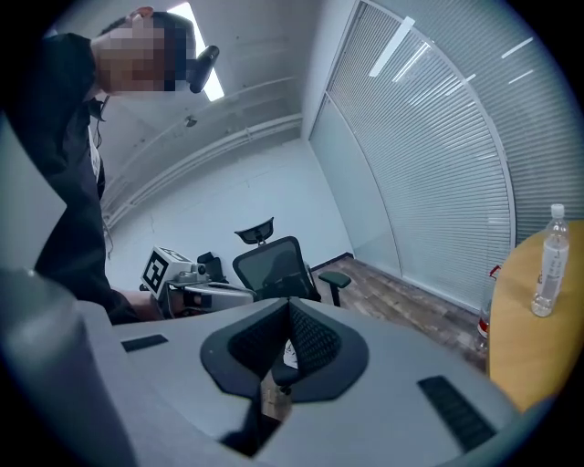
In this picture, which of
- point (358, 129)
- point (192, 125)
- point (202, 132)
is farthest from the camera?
point (202, 132)

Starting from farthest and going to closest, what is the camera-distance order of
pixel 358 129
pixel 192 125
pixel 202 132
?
1. pixel 202 132
2. pixel 192 125
3. pixel 358 129

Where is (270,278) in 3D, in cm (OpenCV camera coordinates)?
(-17.0, 34.9, 97.0)

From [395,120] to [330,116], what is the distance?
989mm

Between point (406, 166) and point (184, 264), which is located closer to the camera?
point (184, 264)

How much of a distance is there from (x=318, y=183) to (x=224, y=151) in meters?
1.83

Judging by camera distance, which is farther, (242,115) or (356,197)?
(242,115)

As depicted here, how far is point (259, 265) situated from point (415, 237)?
1.39 meters

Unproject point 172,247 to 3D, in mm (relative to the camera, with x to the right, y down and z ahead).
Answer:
(-2558, 351, 2356)

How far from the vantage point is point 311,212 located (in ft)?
8.23

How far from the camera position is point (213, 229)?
242.4 cm

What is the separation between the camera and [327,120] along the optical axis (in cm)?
155.2

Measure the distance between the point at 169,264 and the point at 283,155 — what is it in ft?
9.01

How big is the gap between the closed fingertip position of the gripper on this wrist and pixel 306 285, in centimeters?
95.5

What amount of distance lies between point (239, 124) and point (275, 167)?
109.9 cm

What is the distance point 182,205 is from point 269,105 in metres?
2.63

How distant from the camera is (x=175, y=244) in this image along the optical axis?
2361 millimetres

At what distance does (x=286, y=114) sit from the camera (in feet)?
7.31

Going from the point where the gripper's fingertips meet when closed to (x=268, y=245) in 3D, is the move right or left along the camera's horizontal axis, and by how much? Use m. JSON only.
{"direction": "left", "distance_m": 0.185}

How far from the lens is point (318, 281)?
7.276 ft

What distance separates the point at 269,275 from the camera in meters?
0.98

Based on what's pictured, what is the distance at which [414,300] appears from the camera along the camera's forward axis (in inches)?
38.58

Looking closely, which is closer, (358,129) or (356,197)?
(358,129)

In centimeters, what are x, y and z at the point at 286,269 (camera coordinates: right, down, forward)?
(-5.7, 28.9, 101.1)

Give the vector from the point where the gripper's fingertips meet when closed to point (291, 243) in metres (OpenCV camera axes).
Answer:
(-0.010, 0.042, 0.974)

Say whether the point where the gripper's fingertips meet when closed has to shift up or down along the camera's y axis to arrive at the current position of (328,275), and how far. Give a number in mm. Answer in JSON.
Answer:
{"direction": "down", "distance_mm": 203}

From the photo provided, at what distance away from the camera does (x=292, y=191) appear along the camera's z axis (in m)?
2.49
